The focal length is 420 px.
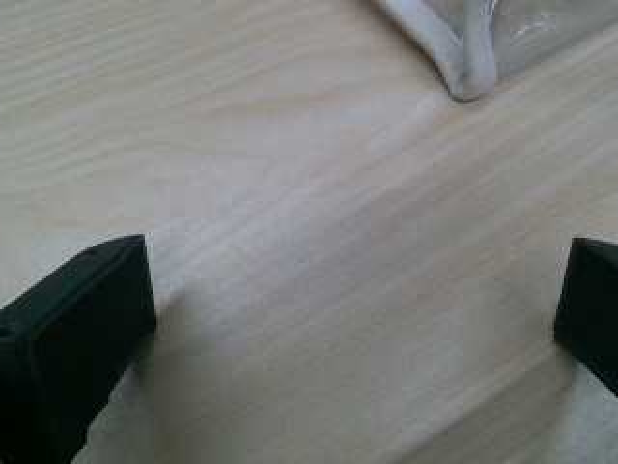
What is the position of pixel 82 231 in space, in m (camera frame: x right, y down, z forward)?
(-0.061, 0.000, 0.114)

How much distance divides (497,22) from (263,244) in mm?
113

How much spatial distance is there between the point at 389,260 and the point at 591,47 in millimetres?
106

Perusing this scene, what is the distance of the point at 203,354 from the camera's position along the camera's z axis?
10.0 centimetres

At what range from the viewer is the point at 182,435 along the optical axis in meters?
0.093

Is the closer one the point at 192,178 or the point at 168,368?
the point at 168,368

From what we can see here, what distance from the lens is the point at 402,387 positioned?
3.79 inches

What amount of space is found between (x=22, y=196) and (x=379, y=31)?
12.3cm

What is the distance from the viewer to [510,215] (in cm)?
11.3

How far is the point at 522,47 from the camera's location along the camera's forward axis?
139mm

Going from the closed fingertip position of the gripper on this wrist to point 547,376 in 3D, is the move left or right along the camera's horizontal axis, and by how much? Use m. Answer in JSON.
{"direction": "right", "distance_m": 0.044}

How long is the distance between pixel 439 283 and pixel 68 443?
84mm

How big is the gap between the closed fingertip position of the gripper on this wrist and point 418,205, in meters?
0.024

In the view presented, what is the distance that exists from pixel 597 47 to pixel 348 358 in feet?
0.438

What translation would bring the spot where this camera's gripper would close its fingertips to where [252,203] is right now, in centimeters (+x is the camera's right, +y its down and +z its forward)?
(-2.7, -1.5, 0.3)

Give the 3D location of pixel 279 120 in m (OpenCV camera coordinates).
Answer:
(-0.009, -0.034, 0.128)

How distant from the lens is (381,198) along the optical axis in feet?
0.382

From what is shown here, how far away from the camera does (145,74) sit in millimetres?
137

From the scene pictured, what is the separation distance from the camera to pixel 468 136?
0.124 metres

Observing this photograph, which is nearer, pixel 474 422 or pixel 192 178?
pixel 474 422

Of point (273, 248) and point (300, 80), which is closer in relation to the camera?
point (273, 248)

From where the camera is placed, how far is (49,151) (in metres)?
0.125

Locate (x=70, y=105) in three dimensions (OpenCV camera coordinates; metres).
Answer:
(-0.075, -0.040, 0.132)

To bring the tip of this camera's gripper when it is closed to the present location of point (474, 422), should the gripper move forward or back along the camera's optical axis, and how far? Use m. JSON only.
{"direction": "back", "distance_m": 0.020}
